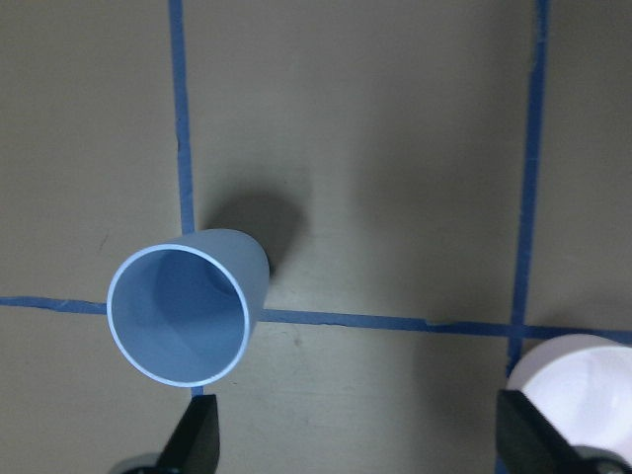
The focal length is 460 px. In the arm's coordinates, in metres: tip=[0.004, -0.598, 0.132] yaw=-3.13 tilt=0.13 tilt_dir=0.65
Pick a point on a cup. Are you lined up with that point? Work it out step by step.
Cup: at (183, 312)
Spot straight below the gripper: (361, 283)
Gap right in the image ≈ -0.102 m
Gap up in the image ≈ -0.003 m
Image right, in the arm's axes = (cos(yaw), sin(yaw)) = (cos(-3.13), sin(-3.13)) = (-1.000, -0.012)
Image up, in the arm's axes = (-sin(yaw), cos(yaw)) = (0.012, -1.000)
Move = gap right × image right + gap up × image up = -0.102 × (-1.000, -0.012) + (-0.003) × (0.012, -1.000) = (0.102, 0.004) m
Target = tip + move = (0.004, -0.598) + (0.102, 0.004) = (0.106, -0.594) m
Distance to move = √(0.102² + 0.004²) = 0.102 m
Lined up (within 0.02 m)? 0.102 ≥ 0.02, so no
